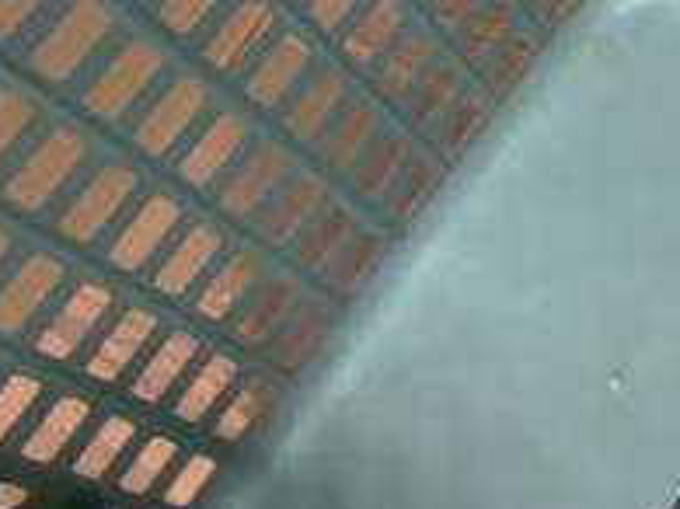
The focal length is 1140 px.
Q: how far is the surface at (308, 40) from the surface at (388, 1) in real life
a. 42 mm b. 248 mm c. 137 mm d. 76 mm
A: a
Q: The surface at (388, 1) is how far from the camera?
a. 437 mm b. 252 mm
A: a
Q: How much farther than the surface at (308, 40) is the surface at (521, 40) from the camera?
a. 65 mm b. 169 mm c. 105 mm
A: a
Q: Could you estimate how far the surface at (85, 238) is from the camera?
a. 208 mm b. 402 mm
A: b
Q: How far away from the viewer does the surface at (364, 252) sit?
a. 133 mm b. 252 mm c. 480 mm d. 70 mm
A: c
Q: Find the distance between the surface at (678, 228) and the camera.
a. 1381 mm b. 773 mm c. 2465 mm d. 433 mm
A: d
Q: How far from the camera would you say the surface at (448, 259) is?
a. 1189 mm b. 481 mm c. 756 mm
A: b
